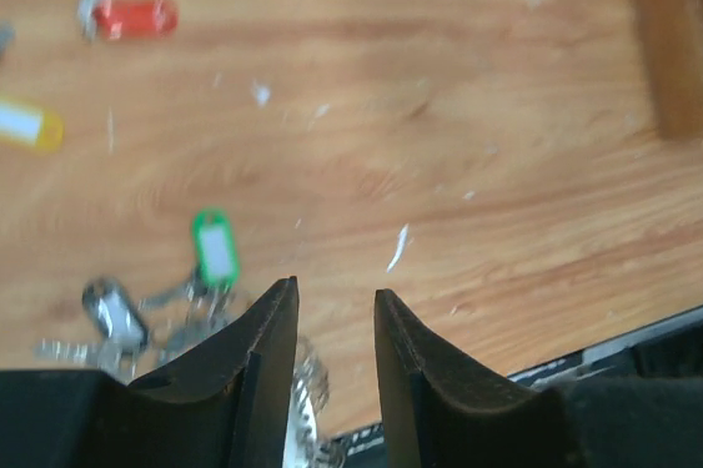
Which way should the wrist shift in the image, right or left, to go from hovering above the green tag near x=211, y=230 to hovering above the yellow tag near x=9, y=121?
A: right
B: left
B
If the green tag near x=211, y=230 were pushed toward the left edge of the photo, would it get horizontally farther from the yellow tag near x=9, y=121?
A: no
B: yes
A
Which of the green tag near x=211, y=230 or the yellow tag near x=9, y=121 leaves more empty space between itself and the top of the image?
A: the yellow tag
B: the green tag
B
